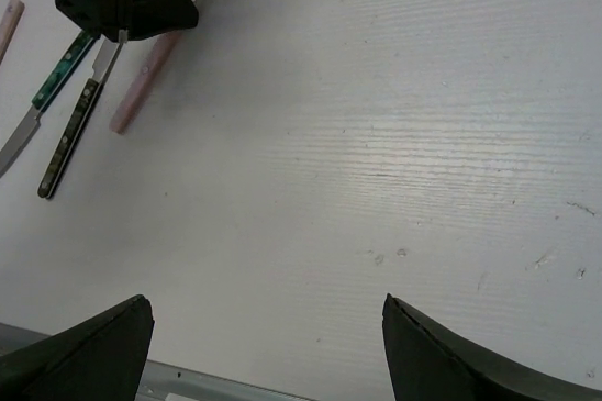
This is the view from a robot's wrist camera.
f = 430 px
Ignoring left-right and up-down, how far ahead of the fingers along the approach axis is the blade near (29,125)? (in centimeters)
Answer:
about 26.8 cm
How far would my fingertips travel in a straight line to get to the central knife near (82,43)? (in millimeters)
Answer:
about 352 mm
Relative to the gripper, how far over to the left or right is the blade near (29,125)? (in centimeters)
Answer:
left: 23.7 cm
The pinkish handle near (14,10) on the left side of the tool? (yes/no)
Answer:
yes
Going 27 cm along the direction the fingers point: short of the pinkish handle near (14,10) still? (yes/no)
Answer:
yes
